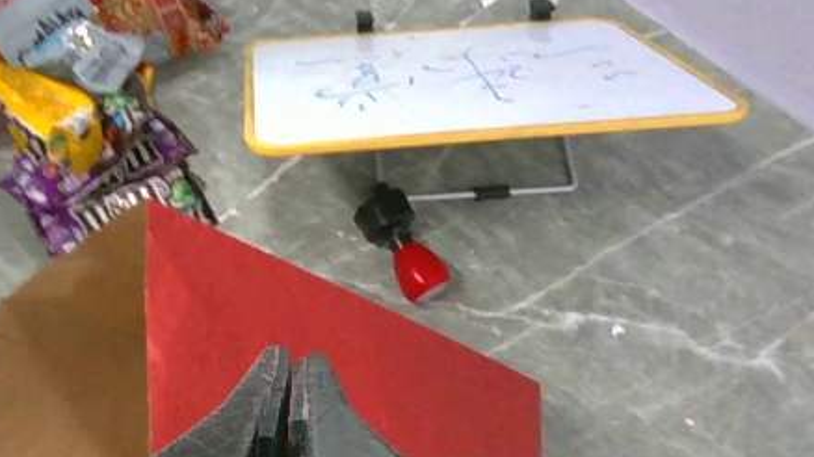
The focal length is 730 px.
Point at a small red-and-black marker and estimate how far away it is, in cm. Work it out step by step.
Position in the image: (404, 251)
Edge pixels: (371, 195), (437, 293)
Apparent size = √((437 - 371)² + (293 - 195)²) = 118 px
Physical size ≈ 8.4 cm
Distance = focal length · physical size / apparent size = 730 · 8.4 / 118 = 52.0 cm
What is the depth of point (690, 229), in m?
0.549
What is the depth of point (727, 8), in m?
0.584
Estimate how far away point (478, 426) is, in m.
0.347
